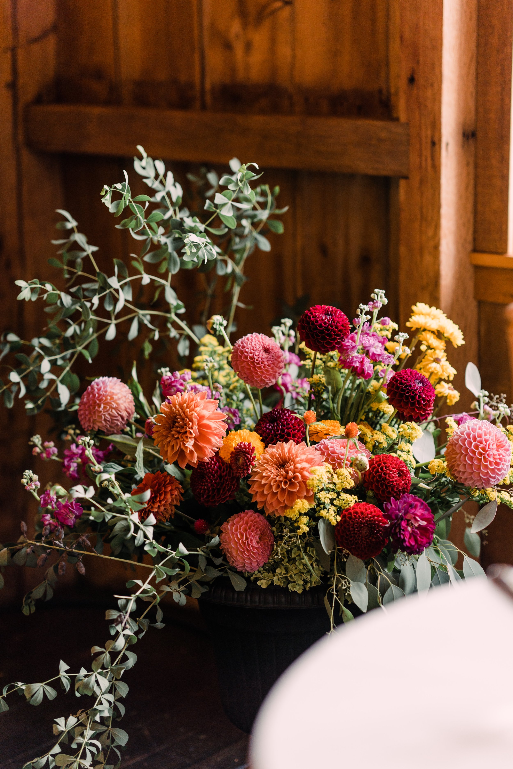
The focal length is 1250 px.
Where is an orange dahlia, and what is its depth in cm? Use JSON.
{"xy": [189, 428], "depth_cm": 192.7}
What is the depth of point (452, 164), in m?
2.224
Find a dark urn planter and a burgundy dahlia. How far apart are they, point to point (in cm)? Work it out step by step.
Dark urn planter: pixel (259, 640), depth ≈ 205.7 cm
Burgundy dahlia: pixel (410, 524), depth ≈ 182.6 cm
Offset in the image plane ≈ 30.8 cm
Depth offset = 205.7 - 182.6 = 23.1 cm
Straight-line distance = √(offset in the image plane² + depth offset²) = √(30.8² + 23.1²) = 38.5 cm
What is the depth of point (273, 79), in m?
2.496
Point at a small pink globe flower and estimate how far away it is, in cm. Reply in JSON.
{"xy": [247, 541], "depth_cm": 192.4}
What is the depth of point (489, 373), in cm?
231.1
